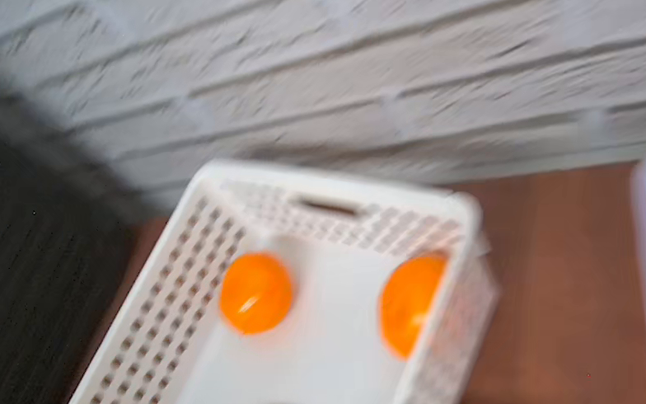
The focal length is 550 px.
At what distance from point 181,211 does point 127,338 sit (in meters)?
0.104

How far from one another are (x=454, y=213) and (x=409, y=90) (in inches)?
4.39

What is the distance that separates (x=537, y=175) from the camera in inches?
15.62

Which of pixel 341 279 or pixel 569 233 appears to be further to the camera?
pixel 341 279

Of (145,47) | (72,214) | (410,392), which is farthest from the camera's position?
(72,214)

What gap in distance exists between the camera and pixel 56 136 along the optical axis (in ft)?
1.944

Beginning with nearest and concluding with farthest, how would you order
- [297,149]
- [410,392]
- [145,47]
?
[410,392], [145,47], [297,149]

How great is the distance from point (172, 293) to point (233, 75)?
6.60 inches

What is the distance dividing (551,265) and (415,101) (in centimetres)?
14.6

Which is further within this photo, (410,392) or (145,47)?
(145,47)

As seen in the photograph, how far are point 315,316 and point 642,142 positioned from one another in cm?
25.9

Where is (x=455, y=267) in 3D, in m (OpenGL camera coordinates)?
(0.074, -0.035, -0.301)

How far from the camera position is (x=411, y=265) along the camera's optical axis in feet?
1.203

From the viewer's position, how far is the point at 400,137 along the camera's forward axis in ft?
1.453

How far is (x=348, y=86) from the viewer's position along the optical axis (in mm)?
421

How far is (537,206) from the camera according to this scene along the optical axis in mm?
383

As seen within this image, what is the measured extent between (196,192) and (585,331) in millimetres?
311

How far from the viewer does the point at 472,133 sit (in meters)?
0.414

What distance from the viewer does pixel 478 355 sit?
1.105ft

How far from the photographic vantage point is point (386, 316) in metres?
0.357

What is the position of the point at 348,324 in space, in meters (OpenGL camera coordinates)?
(0.020, -0.085, -0.402)

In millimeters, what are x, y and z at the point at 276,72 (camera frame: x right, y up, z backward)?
(-31, 86, -436)

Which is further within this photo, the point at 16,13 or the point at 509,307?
the point at 16,13
